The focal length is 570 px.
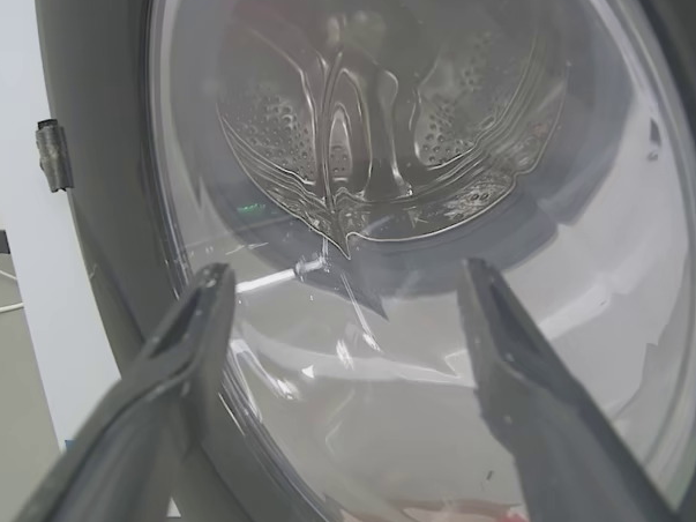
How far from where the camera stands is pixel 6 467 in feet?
2.317

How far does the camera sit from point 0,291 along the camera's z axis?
40.09 inches

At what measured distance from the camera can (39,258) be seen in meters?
0.452

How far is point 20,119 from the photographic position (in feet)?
1.286

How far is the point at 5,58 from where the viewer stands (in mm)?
370

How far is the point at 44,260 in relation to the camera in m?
0.453

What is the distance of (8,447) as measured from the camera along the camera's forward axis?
0.734 meters
